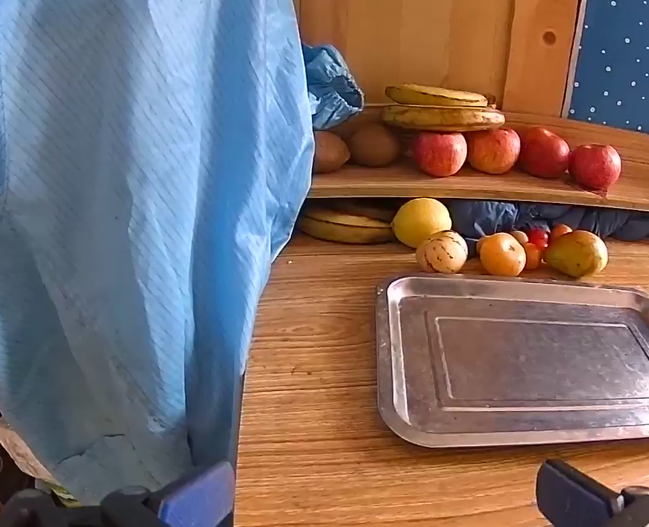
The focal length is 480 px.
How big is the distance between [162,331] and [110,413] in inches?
4.39

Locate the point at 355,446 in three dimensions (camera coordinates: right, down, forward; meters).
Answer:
(0.019, 0.119, 0.292)

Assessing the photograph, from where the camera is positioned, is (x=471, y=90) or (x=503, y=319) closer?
(x=503, y=319)

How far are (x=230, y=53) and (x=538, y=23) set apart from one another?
1.340ft

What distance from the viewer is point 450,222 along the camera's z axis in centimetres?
51.7

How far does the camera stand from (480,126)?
0.505 metres

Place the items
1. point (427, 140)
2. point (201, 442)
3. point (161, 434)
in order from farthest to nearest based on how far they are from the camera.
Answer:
point (427, 140), point (201, 442), point (161, 434)

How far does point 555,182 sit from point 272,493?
0.495m

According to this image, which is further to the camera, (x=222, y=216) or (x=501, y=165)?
(x=501, y=165)

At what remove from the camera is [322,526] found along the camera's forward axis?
0.791 feet

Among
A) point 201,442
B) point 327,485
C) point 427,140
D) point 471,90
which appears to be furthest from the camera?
point 471,90

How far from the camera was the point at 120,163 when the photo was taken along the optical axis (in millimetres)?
269

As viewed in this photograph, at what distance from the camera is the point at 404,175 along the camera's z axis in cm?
54.1

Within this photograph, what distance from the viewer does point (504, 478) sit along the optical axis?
10.37 inches

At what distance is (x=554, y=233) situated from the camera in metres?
0.528

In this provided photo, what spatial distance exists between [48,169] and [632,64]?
2.251ft

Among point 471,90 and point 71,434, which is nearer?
point 71,434

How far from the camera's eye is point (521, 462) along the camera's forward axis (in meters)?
0.273

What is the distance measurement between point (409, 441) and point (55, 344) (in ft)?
0.971

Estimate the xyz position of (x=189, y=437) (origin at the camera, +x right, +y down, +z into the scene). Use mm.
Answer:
(-123, 148, 386)

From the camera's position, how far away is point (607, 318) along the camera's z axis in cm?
41.0

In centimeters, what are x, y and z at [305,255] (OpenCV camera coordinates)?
(-2.1, -0.9, 51.8)

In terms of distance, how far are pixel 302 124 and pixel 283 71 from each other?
0.063 meters
